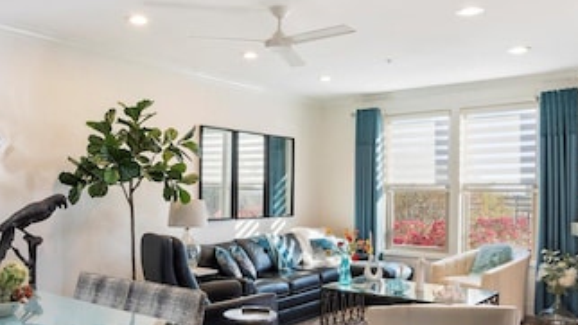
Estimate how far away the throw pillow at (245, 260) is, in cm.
576.8
